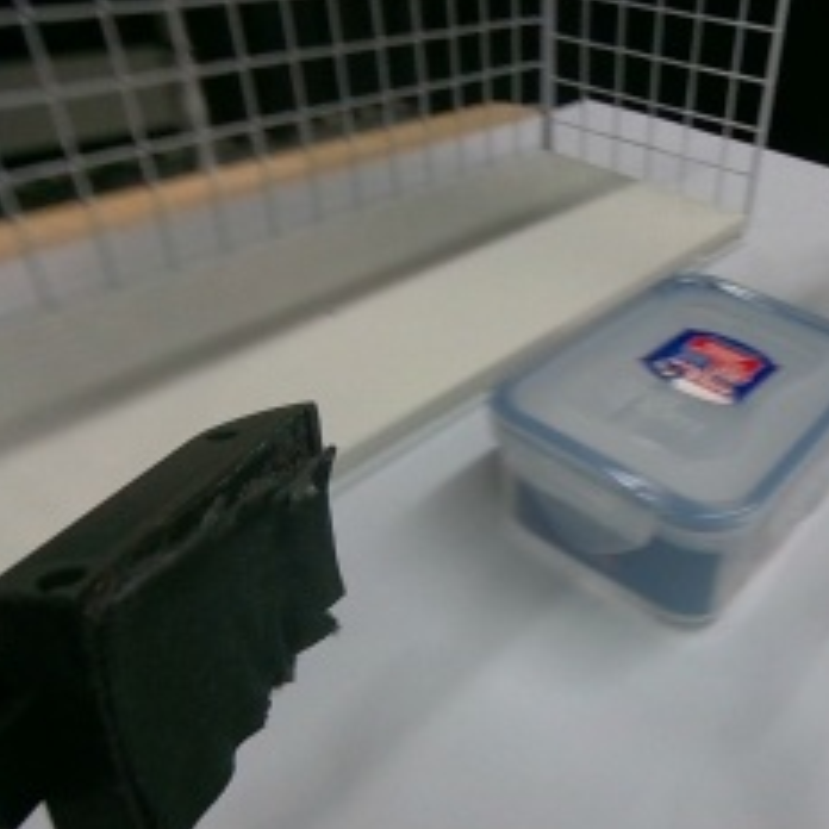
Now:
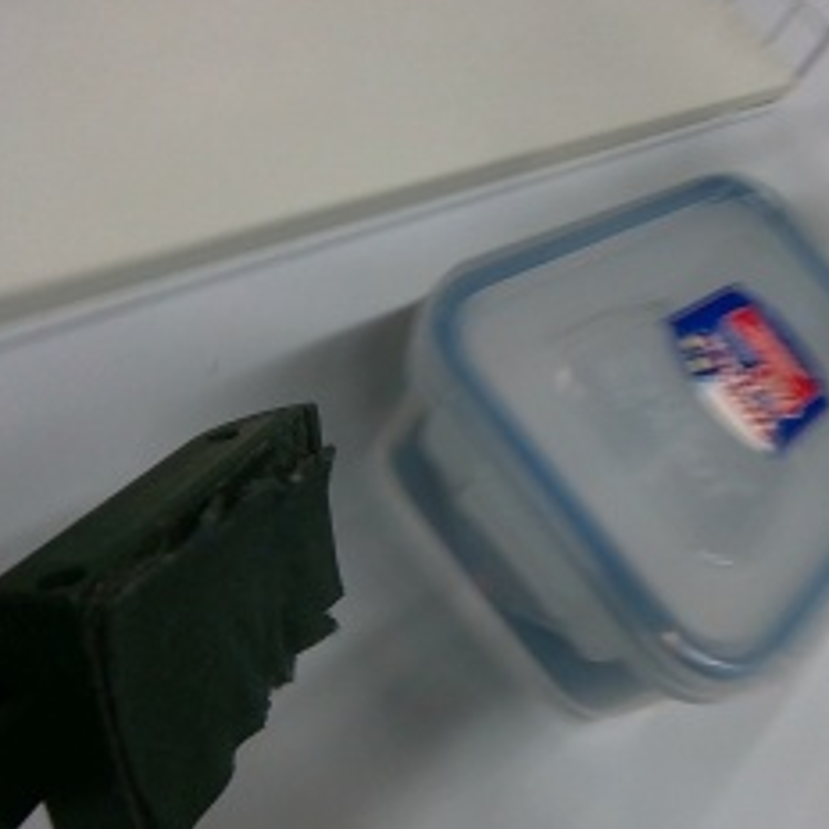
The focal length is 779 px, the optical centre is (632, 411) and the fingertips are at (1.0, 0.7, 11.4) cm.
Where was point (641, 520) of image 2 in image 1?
[647, 455]
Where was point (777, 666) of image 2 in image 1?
[778, 510]
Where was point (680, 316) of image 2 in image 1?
[652, 354]
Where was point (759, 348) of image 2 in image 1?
[709, 355]
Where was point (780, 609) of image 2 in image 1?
[763, 479]
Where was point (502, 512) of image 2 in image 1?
[557, 479]
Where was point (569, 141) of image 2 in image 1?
[584, 312]
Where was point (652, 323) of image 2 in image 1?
[632, 363]
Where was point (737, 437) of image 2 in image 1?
[707, 401]
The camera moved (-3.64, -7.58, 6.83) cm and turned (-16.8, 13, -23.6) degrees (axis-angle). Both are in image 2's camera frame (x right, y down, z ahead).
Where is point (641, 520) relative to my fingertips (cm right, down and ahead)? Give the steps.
In image 1: (647, 455)
Lens distortion: small
Without the rotation = (647, 455) rotated by (16.8, -13, 23.6) degrees = (498, 192)
Disparity in y = 192 - 520 = -328 px
Pixels from centre = 192 - 411 = -219 px
Depth = (focal length * move down - pixels from centre * move ahead) / disparity = (779 * (-7.58) - (-219) * 6.83) / (-328) = (-5904.82 - (-1495.77)) / (-328) = -4409.05 / (-328) = 13.4 cm
Right of the camera = (x - centre x) * depth / focal length = (641 - 632) * 13.4 / 779 = 0.2 cm
Down from the camera = (y - centre y) * depth / focal length = (520 - 411) * 13.4 / 779 = 1.9 cm
From the fingertips = (right, down, depth) - fingertips = (0.2, 1.9, 13.4) - (1.0, 0.7, 11.4) = (-0.8, 1.2, 2.0) cm
Would the fingertips close on that exact spot? no
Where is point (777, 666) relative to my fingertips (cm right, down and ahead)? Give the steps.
In image 1: (778, 510)
Lens distortion: small
Without the rotation = (778, 510) rotated by (16.8, -13, 23.6) degrees = (599, 299)
Disparity in y = 299 - 666 = -367 px
Pixels from centre = 299 - 411 = -112 px
Depth = (focal length * move down - pixels from centre * move ahead) / disparity = (779 * (-7.58) - (-112) * 6.83) / (-367) = (-5904.82 - (-764.96)) / (-367) = -5139.86 / (-367) = 14.0 cm
Right of the camera = (x - centre x) * depth / focal length = (777 - 632) * 14.0 / 779 = 2.6 cm
Down from the camera = (y - centre y) * depth / focal length = (666 - 411) * 14.0 / 779 = 4.6 cm
From the fingertips = (right, down, depth) - fingertips = (2.6, 4.6, 14.0) - (1.0, 0.7, 11.4) = (1.6, 3.9, 2.6) cm
Would the fingertips close on that exact spot? no
